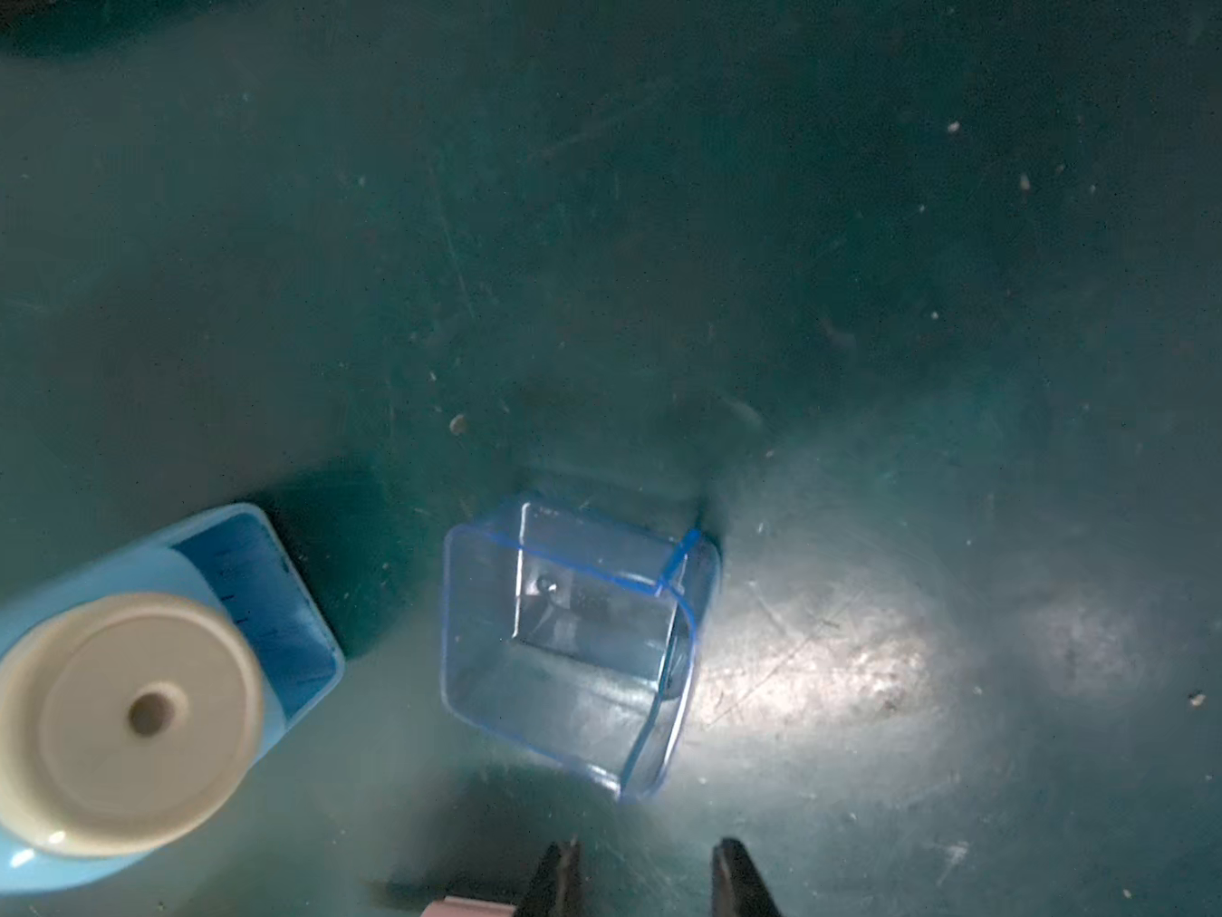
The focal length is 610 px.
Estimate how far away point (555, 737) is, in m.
0.186
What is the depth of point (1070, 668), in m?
0.136
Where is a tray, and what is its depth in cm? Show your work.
Pixel: (572, 649)
Edge pixels: (441, 610), (696, 672)
Size in the image = √((696 − 441)² + (672 − 610)²) = 262 px
True size ≈ 7.6 cm
Distance = focal length × true size ÷ size in the image = 610 × 7.6 ÷ 262 = 17.7 cm
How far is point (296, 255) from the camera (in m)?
0.151
